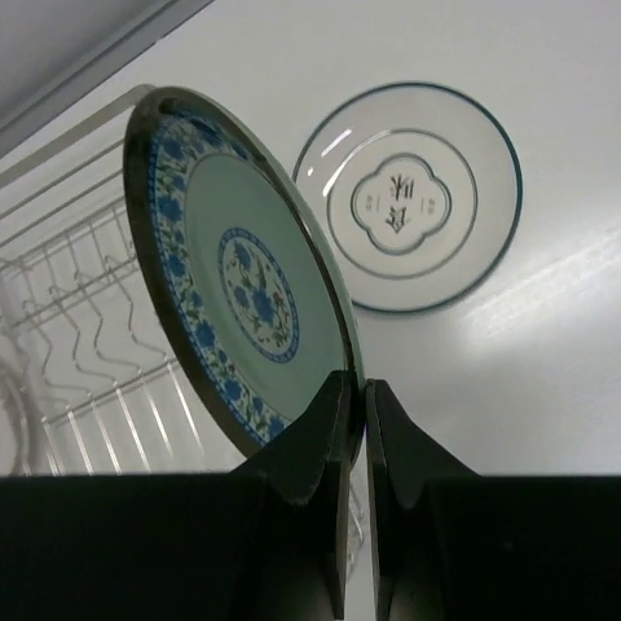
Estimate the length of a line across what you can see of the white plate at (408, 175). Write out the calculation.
True span ≈ 20.5 cm
Edge pixels: (368, 92), (466, 290)
Apparent span = √((466 − 368)² + (290 − 92)²) = 221 px
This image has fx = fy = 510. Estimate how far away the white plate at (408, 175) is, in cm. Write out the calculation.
Distance from the camera = focal length × true span / apparent span = 510 × 20.5 / 221 = 47.3 cm
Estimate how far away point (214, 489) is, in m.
0.038
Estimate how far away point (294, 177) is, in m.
0.470
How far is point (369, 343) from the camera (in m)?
0.453
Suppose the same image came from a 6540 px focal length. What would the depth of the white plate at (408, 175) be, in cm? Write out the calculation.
Distance from the camera = focal length × true span / apparent span = 6540 × 20.5 / 221 = 606.7 cm
